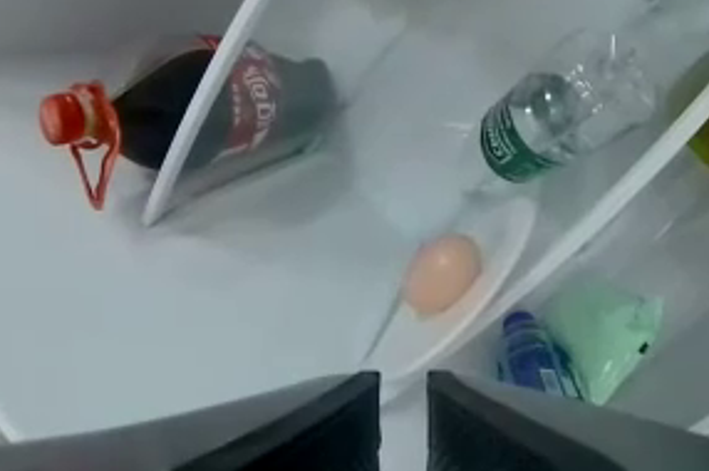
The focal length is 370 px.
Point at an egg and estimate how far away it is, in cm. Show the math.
Pixel: (449, 264)
Edges: (409, 304), (472, 241)
Apparent size = √((472 - 409)² + (304 - 241)²) = 89 px
True size ≈ 5.7 cm
Distance = focal length × true size / apparent size = 370 × 5.7 / 89 = 23.7 cm
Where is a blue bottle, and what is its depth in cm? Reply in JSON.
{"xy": [531, 360], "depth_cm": 30.7}
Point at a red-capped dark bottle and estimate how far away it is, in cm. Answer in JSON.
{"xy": [273, 110], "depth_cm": 31.5}
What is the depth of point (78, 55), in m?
0.285
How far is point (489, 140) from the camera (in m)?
0.258
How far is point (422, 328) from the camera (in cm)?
23.5
